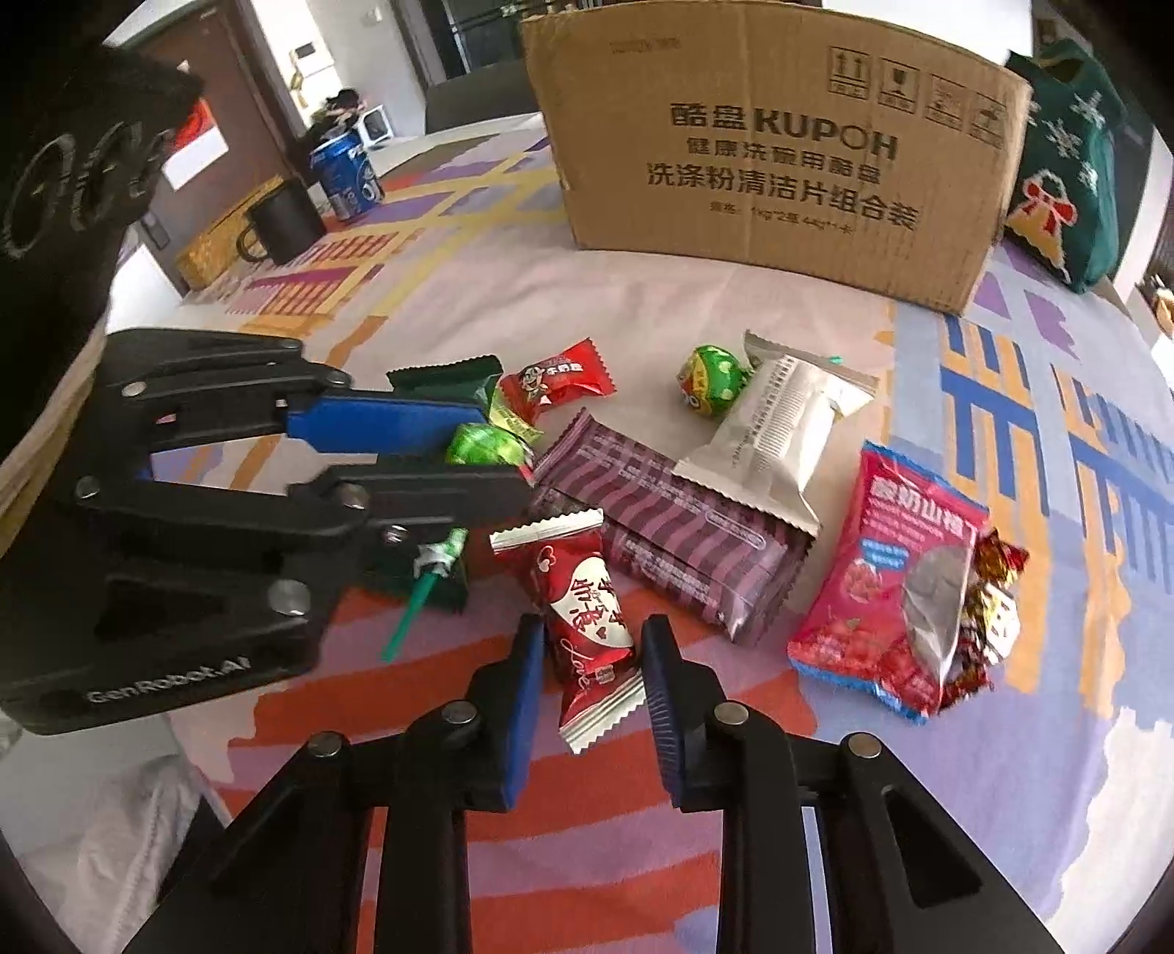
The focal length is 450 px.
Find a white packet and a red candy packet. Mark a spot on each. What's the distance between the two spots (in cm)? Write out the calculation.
White packet: pixel (764, 452), depth ≈ 12.7 cm
Red candy packet: pixel (556, 558), depth ≈ 11.5 cm
Gap across the image ≈ 6.7 cm
Depth gap = 12.7 - 11.5 = 1.2 cm
Straight-line distance = √(gap across the image² + depth gap²) = √(6.7² + 1.2²) = 6.8 cm
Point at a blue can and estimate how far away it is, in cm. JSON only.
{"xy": [344, 166], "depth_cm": 33.4}
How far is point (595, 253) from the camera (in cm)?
23.6
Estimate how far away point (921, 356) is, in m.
0.16
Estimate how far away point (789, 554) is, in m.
0.13
